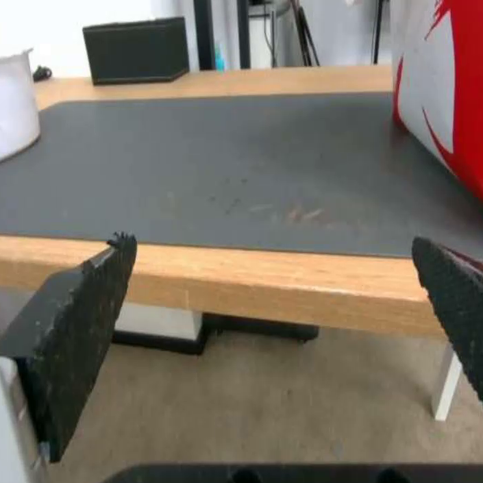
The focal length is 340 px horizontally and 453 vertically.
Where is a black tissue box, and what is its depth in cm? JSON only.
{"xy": [128, 52], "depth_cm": 74.3}
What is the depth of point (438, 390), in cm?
104.0
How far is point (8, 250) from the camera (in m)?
0.265
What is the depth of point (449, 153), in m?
0.254
